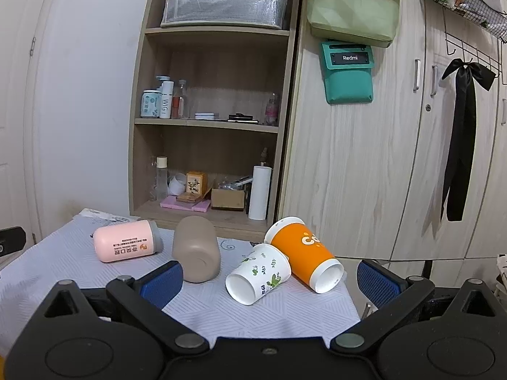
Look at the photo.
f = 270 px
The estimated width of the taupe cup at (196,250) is 71 mm.
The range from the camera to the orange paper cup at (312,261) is 406 mm.
